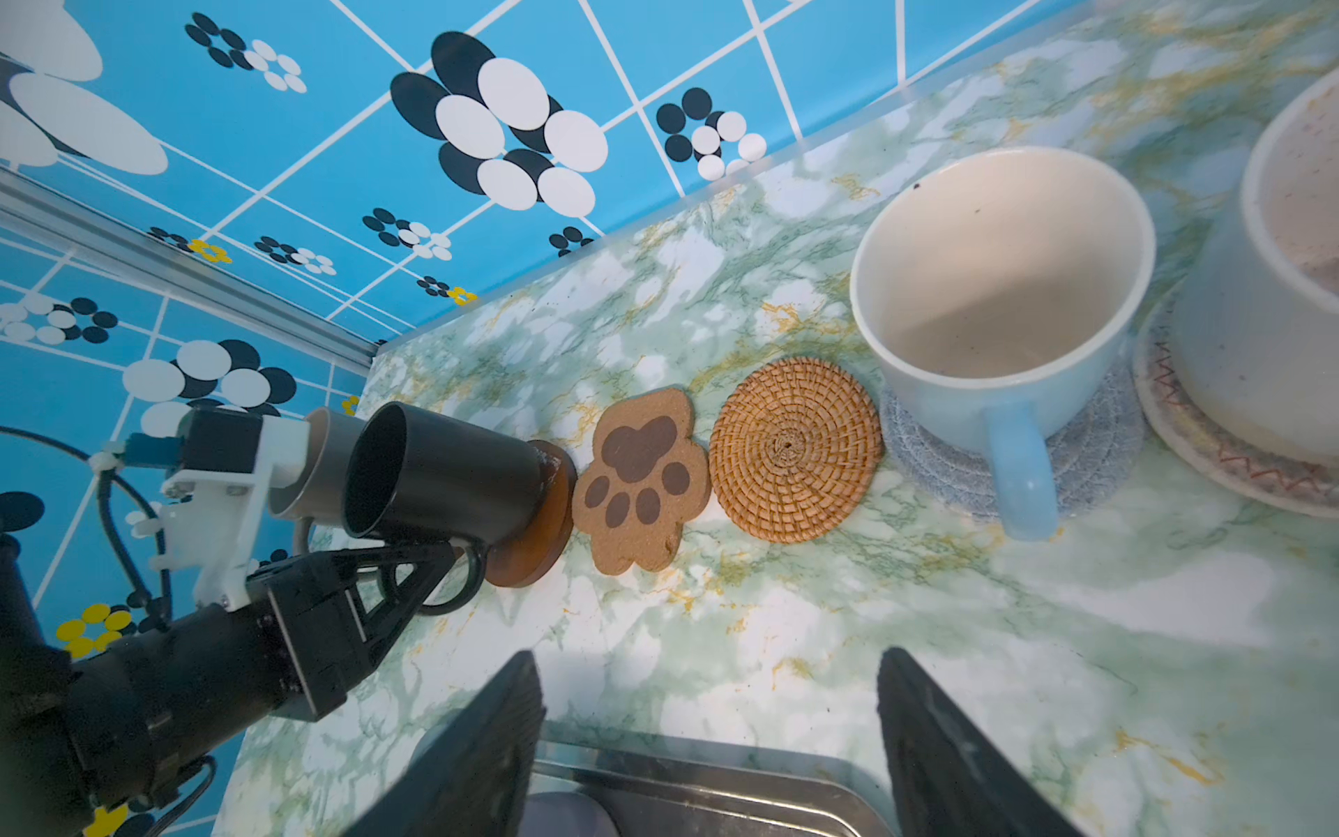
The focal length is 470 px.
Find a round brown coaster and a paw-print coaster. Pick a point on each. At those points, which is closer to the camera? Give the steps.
Round brown coaster: pixel (532, 536), depth ~ 35.6 cm
Paw-print coaster: pixel (642, 482), depth ~ 32.3 cm
Comparison: 32.3 < 35.6
Closer to the camera: paw-print coaster
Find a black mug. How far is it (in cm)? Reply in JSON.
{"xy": [441, 471], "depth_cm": 29.4}
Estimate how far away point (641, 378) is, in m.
0.371
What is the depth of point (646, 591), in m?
0.300
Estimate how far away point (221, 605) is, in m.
0.225
